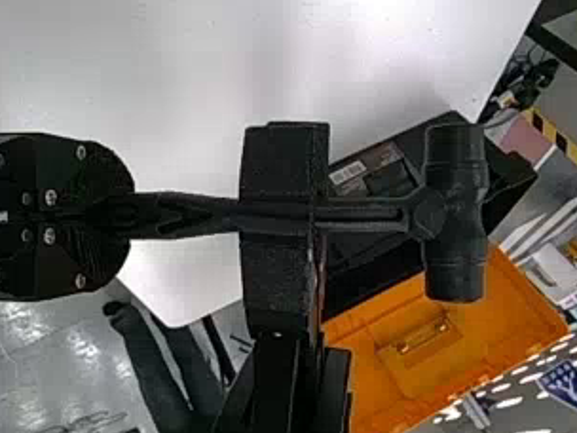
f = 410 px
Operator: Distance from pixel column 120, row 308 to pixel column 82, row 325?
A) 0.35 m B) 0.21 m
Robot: B
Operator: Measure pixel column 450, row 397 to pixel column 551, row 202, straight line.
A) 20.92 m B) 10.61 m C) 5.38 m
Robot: C
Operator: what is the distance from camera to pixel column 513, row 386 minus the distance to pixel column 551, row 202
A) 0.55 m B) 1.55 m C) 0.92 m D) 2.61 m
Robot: C
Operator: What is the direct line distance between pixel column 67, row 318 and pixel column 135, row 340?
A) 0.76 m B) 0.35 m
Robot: B
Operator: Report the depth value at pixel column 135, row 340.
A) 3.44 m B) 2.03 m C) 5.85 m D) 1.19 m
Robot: B
